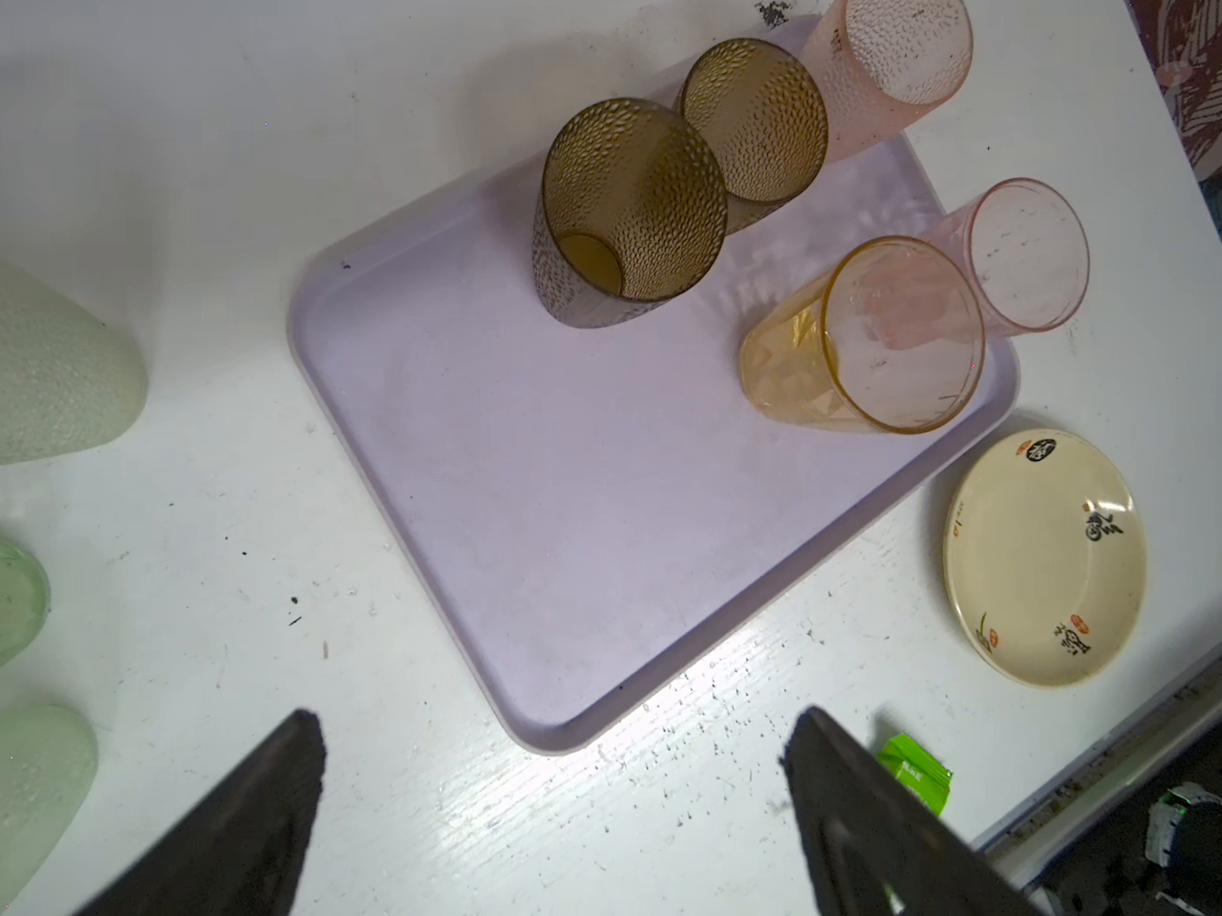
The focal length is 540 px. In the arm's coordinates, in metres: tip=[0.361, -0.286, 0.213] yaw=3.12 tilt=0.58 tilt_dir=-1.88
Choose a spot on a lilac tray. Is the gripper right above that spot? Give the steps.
Lilac tray: at (607, 511)
Going straight down, the gripper lands at: (482, 566)
Error right in the picture ≈ 0.069 m
Error up in the picture ≈ 0.026 m
Picture right, in the arm's axes = (cos(yaw), sin(yaw)) = (cos(3.12), sin(3.12)) = (-1.000, 0.022)
Picture up, in the arm's axes = (-sin(yaw), cos(yaw)) = (-0.022, -1.000)
Move = error right · picture right + error up · picture up = 0.069 · (-1.000, 0.022) + 0.026 · (-0.022, -1.000) = (-0.070, -0.024) m
Goal = tip + move = (0.361, -0.286) + (-0.070, -0.024) = (0.291, -0.310) m
Distance to move = √((-0.070)² + (-0.024)²) = 0.074 m
Lined up (within 0.02 m)? 0.074 ≥ 0.02, so no
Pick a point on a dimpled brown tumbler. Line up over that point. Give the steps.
Dimpled brown tumbler: at (750, 98)
Going straight down, the gripper lands at: (482, 566)
Error right in the picture ≈ 0.130 m
Error up in the picture ≈ 0.222 m
Picture right, in the arm's axes = (cos(yaw), sin(yaw)) = (cos(3.12), sin(3.12)) = (-1.000, 0.022)
Picture up, in the arm's axes = (-sin(yaw), cos(yaw)) = (-0.022, -1.000)
Move = error right · picture right + error up · picture up = 0.130 · (-1.000, 0.022) + 0.222 · (-0.022, -1.000) = (-0.135, -0.219) m
Goal = tip + move = (0.361, -0.286) + (-0.135, -0.219) = (0.226, -0.505) m
Distance to move = √((-0.135)² + (-0.219)²) = 0.257 m
Lined up before the move (within 0.02 m)? 0.257 ≥ 0.02, so no
